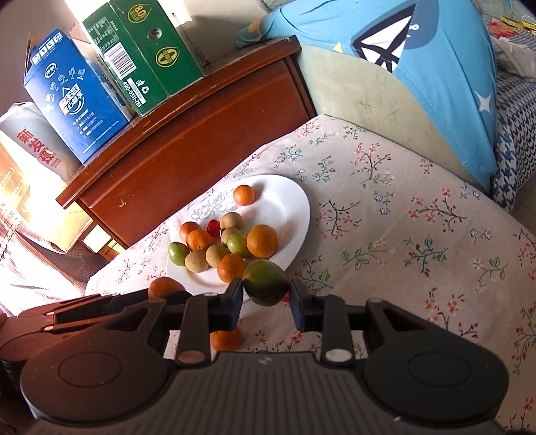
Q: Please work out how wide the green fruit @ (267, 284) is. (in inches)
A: Approximately 1.1 inches
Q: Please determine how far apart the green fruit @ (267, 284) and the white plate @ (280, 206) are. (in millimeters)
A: Approximately 184 millimeters
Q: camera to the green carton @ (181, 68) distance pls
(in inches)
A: Approximately 11.3 inches
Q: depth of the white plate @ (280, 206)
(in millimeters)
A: Approximately 307 millimeters
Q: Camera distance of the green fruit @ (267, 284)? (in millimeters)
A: Approximately 133 millimeters
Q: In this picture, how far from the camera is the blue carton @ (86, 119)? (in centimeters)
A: Approximately 35.4 centimeters
